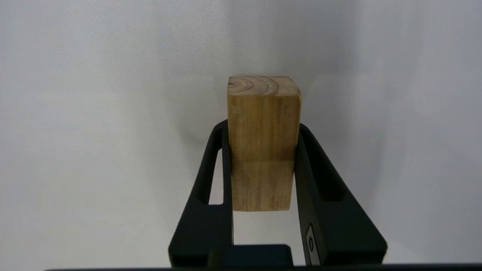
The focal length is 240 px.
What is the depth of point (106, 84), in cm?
12.7
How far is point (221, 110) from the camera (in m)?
0.133
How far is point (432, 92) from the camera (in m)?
0.127
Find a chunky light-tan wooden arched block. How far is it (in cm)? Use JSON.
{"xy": [263, 143], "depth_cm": 10.4}
